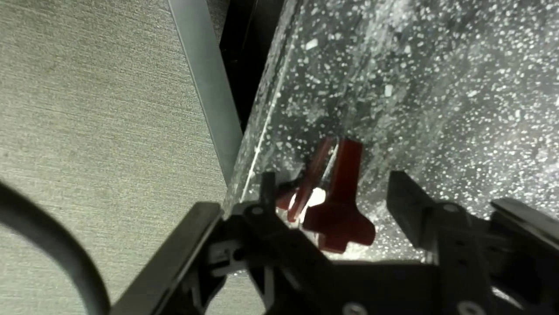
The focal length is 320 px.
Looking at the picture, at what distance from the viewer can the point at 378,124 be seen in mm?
166

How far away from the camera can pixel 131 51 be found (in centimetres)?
90.5

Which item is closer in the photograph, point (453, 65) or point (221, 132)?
point (453, 65)

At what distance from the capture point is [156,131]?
39.96 inches

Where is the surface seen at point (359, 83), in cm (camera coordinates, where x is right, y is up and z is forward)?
(3.8, 3.6, 15.5)

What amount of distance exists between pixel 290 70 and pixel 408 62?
0.057 meters

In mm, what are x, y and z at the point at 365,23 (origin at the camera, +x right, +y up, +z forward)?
(38, 60, 143)

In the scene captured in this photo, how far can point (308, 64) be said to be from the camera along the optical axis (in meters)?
0.150

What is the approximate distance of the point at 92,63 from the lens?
2.937ft

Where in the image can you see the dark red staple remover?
(341, 218)

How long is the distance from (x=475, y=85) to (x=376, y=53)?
57 mm

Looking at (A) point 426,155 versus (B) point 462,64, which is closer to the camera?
(B) point 462,64

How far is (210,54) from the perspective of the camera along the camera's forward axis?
189 millimetres

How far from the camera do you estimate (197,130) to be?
1.042m

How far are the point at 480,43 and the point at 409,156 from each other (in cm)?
6.4

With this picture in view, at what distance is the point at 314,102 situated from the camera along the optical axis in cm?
15.8

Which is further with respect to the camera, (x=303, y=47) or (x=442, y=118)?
(x=442, y=118)

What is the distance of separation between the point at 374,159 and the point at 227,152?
100 millimetres
